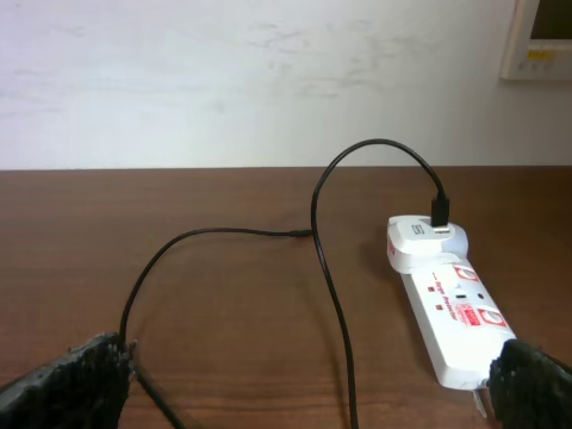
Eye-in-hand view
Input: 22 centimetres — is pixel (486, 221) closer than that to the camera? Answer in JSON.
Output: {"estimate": false}
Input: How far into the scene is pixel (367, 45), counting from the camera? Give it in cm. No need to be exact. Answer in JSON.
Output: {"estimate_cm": 53}
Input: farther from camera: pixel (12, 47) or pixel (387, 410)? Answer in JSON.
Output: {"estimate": "pixel (12, 47)"}
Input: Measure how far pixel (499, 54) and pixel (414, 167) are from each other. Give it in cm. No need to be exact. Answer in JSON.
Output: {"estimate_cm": 20}
